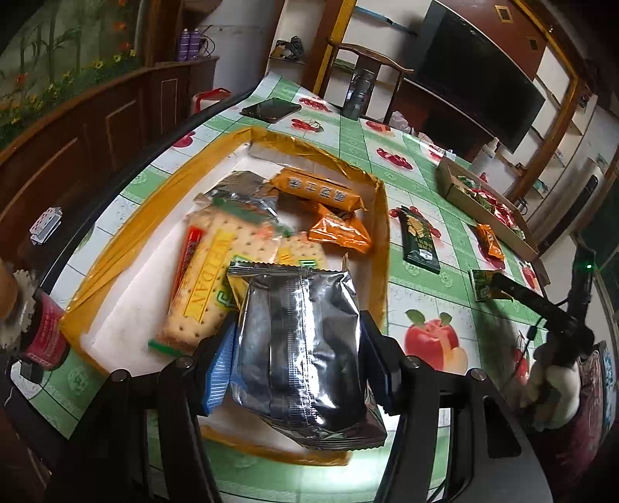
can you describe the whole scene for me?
a black gripper is holding a shiny silver packet over a white tray with a yellow rim that has crackers and other snack packets in it. the tray sits on a table with a green and white fruit-patterned cloth, with more snacks and a box off to the right. there's a chair, shelves and a big dark screen in the background.

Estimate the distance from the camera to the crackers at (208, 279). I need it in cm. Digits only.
13.4

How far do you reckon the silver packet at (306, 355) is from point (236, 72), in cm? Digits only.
183.1

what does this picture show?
a robot-style gripper holding a silver packet above a tray of packaged snacks on a fruit-patterned tablecloth.

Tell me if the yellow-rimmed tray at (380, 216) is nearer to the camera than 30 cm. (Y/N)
Y.

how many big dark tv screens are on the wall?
just one

